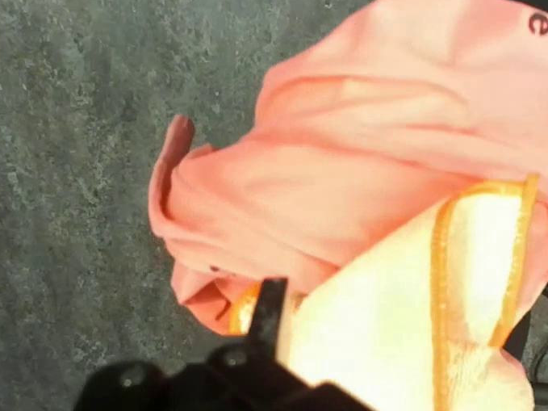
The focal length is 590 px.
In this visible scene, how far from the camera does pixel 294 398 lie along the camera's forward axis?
0.096 metres

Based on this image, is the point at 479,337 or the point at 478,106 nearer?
the point at 479,337

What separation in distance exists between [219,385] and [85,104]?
4.444 ft

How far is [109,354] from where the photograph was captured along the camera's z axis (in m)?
1.683

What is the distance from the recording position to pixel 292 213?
0.772 feet

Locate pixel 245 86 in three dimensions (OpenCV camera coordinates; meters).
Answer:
(-0.057, -0.251, 1.275)

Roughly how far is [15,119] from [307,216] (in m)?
1.352

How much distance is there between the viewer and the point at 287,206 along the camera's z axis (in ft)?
0.775

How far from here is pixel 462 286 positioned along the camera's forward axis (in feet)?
0.730

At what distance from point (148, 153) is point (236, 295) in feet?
3.754

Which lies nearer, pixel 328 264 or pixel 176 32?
pixel 328 264

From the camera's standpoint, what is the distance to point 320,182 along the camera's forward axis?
0.761 ft

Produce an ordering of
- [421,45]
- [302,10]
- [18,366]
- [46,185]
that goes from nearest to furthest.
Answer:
[421,45], [302,10], [46,185], [18,366]

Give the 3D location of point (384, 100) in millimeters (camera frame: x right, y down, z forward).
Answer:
(46, -43, 241)

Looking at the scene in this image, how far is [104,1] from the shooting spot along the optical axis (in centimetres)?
127.0

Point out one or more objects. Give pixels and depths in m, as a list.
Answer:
- cloth [368, 336]: 0.219 m
- shirt [368, 150]: 0.235 m

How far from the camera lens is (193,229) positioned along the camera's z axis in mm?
258

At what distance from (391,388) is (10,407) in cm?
191.1
